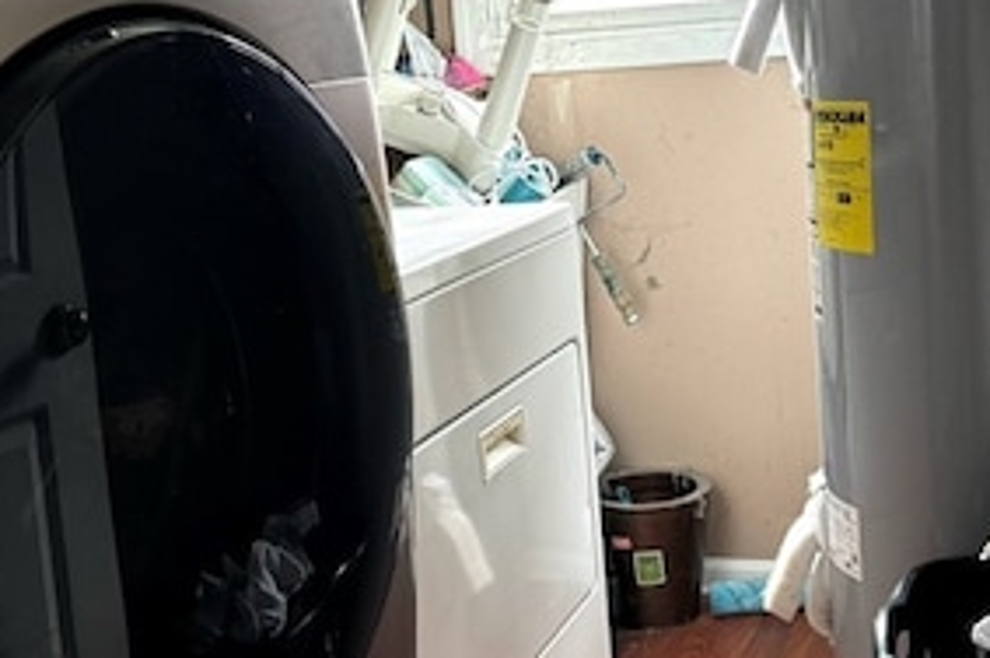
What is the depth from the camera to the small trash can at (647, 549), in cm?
264.5
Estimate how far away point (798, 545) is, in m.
2.273
